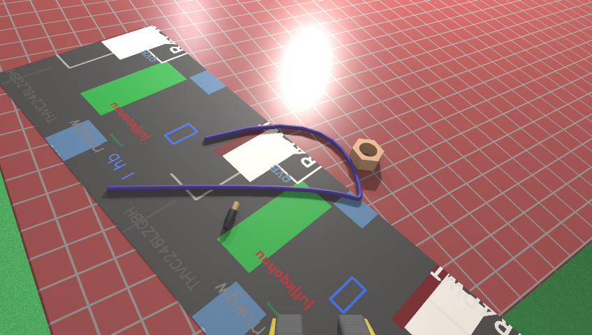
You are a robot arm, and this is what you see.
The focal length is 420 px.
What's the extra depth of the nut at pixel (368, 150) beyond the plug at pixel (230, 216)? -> 91 millimeters
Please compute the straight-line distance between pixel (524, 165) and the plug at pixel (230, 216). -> 371 millimeters
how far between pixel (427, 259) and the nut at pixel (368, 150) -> 139 millimeters
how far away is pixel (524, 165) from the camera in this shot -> 521 millimeters
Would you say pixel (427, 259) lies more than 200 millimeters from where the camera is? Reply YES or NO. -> YES
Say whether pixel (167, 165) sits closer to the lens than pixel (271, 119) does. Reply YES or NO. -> YES
